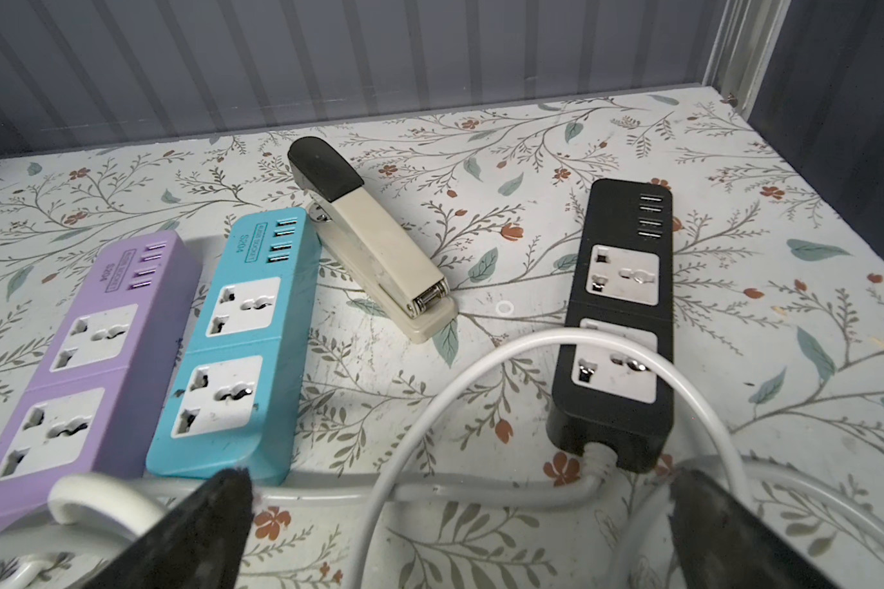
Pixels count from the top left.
**Question:** How much space is there between your fingertips and the purple strip at (85, 363) (inches)?
**Answer:** 8.9 inches

**Question:** How far to the side of the end effector does the black strip at (618, 270) lie (inches)?
**Answer:** 3.1 inches to the right

**Question:** Estimate how much forward motion is left before the fingertips come level with the black strip at (618, 270). [inches]
**Answer:** 5.4 inches

